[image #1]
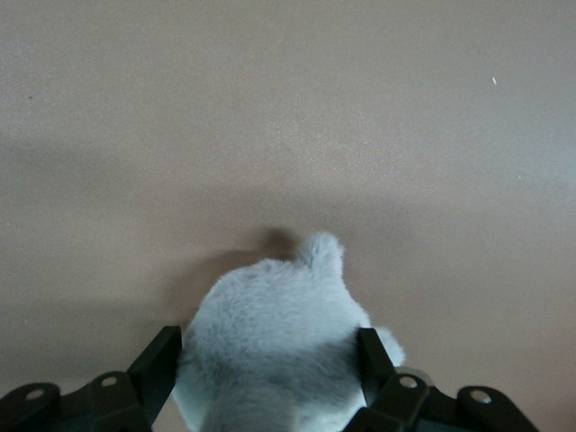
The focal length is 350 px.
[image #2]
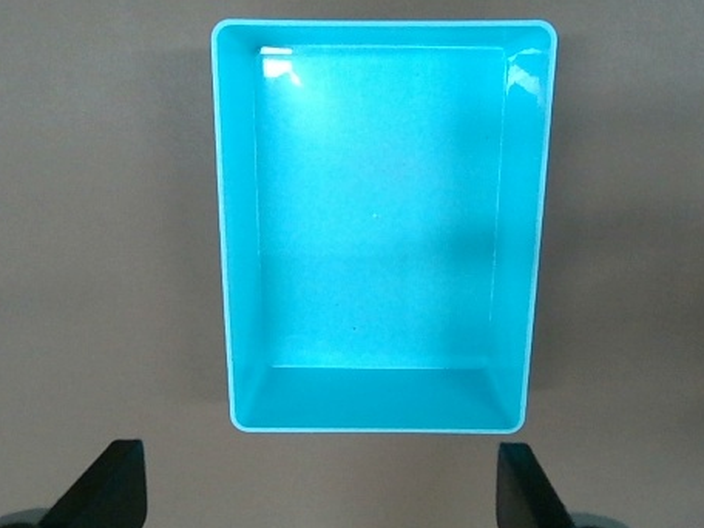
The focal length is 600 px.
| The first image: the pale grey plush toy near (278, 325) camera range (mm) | 135 |
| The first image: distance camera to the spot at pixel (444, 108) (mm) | 204 |
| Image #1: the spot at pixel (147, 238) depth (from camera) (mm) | 162 |
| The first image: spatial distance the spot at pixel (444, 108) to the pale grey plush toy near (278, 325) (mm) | 158 |
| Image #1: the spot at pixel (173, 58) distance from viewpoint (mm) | 153 |
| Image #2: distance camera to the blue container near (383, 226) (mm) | 551 |
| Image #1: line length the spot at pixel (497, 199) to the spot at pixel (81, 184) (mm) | 241 |
